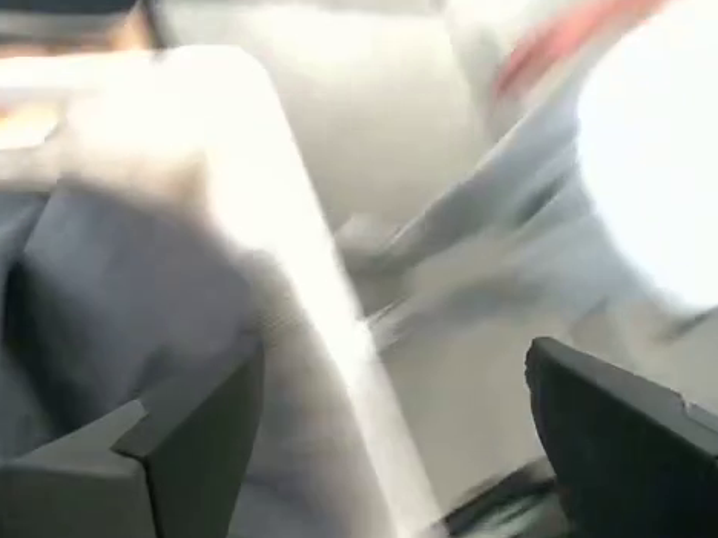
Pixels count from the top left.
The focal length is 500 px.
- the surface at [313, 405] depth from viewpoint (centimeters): 27.2
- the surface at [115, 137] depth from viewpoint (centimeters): 30.0
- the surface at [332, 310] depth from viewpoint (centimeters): 27.8
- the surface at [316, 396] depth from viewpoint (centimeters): 27.2
